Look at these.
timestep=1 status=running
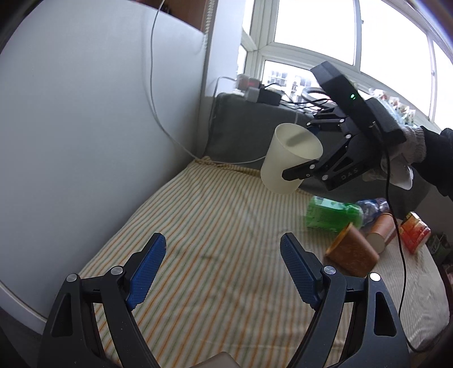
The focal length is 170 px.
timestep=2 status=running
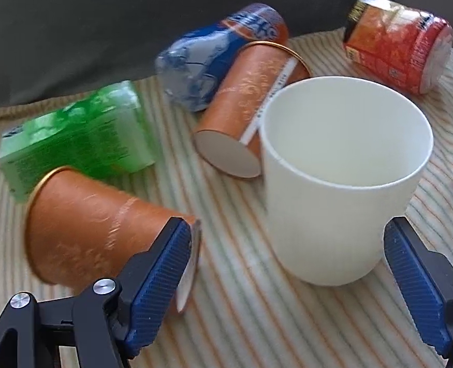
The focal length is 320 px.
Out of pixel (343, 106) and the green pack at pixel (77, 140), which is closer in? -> pixel (343, 106)
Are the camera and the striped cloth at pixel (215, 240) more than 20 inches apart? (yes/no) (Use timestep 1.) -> No
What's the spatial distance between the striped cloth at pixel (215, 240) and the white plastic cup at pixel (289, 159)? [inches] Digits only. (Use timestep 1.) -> 6.3
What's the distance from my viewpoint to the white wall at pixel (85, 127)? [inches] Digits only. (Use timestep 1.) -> 7.0
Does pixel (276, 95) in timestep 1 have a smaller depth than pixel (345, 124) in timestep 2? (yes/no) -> No
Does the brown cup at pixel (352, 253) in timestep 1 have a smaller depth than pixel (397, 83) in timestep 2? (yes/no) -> Yes
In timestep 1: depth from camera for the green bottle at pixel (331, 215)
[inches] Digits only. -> 10.8
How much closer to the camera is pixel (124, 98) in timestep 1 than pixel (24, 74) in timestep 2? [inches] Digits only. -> 3.6
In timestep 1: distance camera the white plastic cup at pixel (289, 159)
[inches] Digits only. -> 8.3
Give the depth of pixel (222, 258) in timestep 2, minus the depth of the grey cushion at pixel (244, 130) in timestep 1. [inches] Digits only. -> -10.8
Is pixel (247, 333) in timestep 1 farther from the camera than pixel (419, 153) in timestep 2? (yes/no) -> Yes
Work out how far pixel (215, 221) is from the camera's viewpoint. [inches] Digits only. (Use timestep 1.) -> 11.9
